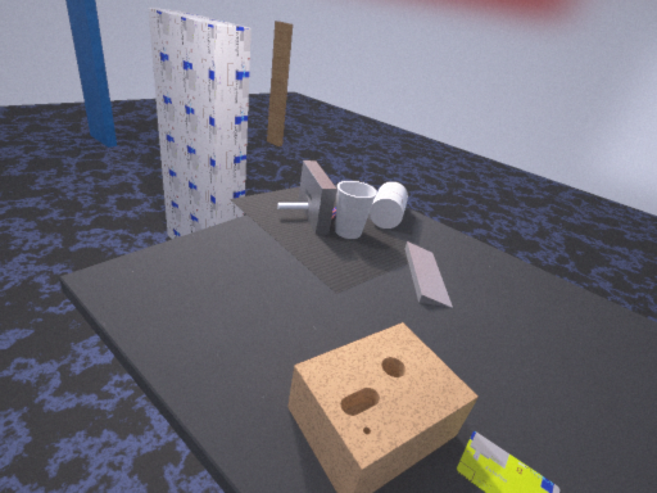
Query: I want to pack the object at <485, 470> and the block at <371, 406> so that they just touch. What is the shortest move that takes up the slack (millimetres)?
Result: 13
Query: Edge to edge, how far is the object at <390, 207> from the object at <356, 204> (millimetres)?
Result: 29
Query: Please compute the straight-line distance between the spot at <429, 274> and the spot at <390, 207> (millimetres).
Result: 166
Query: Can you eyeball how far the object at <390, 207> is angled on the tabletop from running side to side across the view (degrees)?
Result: 74
